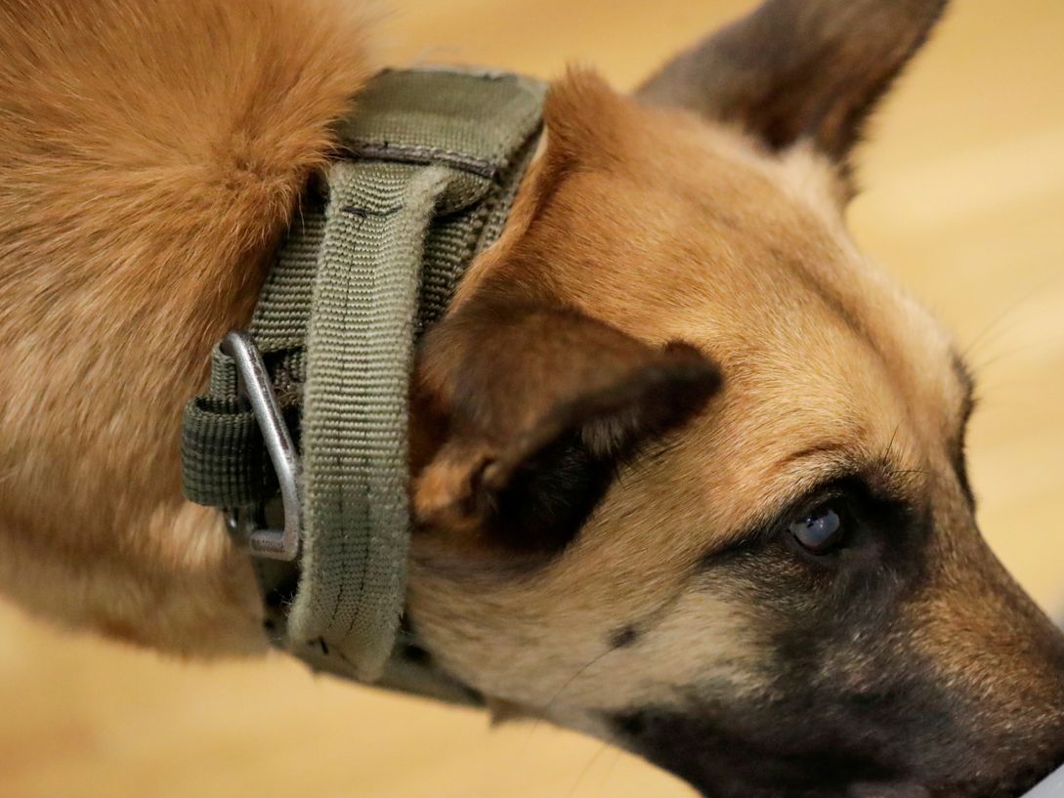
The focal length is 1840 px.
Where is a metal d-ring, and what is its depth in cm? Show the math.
Pixel: (274, 448)
Endpoints: (242, 333), (283, 560)
Size in the image = sqrt((283 - 242)^2 + (560 - 333)^2) = 231 px
Real size ≈ 5.2 cm
Distance = focal length * real size / size in the image = 1840 * 5.2 / 231 = 41.4 cm
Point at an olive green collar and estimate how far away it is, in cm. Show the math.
Pixel: (357, 364)
Endpoints: (286, 651), (432, 69)
Size in the image = sqrt((432 - 286)^2 + (651 - 69)^2) = 600 px
Real size ≈ 13.9 cm
Distance = focal length * real size / size in the image = 1840 * 13.9 / 600 = 42.6 cm
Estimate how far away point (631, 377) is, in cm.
37.2
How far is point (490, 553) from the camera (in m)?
0.444
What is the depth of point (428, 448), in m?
0.429
